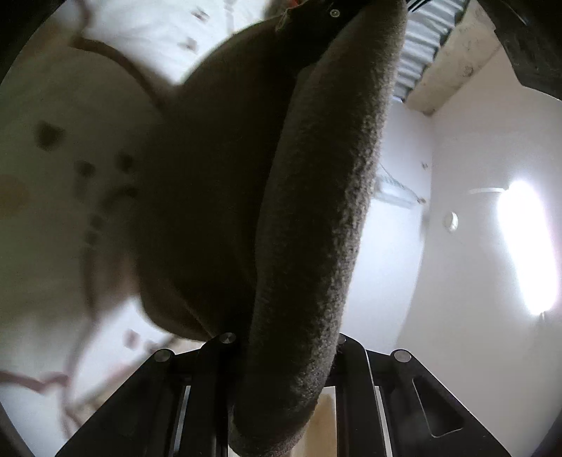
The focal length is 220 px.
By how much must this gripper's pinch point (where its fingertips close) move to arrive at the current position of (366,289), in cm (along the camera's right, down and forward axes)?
(48.8, 25.0, 105.7)

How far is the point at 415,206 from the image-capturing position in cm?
114.9

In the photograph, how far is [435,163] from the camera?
1.103m

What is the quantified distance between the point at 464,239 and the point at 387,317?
2.192 ft

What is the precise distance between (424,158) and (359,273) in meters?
0.887

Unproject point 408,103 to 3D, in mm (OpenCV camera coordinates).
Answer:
(852, -936, 1073)

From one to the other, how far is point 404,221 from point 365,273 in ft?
1.295

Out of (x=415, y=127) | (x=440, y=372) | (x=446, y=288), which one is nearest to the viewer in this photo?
(x=440, y=372)

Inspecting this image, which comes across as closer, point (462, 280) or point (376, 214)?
point (462, 280)

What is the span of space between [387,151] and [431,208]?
0.455 meters

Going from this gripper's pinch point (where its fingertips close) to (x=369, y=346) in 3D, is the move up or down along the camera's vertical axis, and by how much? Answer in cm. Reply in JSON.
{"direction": "down", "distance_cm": 64.0}

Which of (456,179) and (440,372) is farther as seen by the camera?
(456,179)

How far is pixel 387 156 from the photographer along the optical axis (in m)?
1.156

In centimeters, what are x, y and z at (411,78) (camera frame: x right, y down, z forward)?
(76.1, -95.8, 83.8)

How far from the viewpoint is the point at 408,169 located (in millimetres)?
1148

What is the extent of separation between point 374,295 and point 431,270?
383 mm

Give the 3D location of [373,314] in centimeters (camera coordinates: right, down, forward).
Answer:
(55.0, 44.7, 118.7)

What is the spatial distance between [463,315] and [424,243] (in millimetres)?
554

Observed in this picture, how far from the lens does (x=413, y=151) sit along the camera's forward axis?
113.9cm

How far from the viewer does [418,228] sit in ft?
3.782

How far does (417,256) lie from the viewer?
1.158 metres

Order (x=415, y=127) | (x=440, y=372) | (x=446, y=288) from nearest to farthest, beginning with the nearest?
(x=440, y=372)
(x=446, y=288)
(x=415, y=127)

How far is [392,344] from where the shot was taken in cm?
117.7

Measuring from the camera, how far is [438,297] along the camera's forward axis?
0.925 m

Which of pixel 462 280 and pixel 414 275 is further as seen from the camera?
pixel 414 275

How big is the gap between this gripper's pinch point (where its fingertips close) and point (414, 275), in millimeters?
1329
